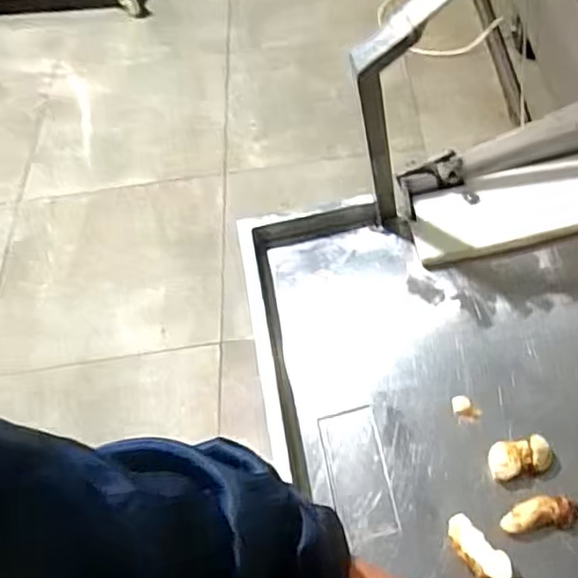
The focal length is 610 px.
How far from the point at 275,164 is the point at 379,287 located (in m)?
1.372

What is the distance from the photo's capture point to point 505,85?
2002mm

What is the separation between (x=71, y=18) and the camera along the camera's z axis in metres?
2.583

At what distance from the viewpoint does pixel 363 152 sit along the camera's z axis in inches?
74.77

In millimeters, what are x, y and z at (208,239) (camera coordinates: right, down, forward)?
(-191, -124, 1784)

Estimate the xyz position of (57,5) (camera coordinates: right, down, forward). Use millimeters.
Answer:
(-764, -982, 2570)

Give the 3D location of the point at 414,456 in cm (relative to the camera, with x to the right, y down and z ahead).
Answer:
(11.4, 15.2, 52.5)

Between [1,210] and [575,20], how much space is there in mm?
1781

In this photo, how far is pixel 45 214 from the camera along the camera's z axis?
1.973m

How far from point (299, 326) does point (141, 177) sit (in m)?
1.440

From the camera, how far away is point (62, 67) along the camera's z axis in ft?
8.098

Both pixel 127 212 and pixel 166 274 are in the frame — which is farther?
pixel 127 212

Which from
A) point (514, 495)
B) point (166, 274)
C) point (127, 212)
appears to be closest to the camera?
point (514, 495)

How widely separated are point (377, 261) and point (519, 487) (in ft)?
0.948

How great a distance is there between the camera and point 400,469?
52.1 cm

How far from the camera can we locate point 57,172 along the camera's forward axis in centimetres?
207.3

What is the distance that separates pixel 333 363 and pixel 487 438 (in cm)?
17.1

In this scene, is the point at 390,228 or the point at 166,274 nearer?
the point at 390,228

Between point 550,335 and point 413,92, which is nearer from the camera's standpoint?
point 550,335

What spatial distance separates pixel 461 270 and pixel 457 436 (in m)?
0.192

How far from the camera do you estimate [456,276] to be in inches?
24.62

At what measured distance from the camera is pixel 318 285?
67.4 cm

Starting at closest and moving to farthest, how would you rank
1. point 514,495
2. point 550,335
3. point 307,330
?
point 514,495
point 550,335
point 307,330
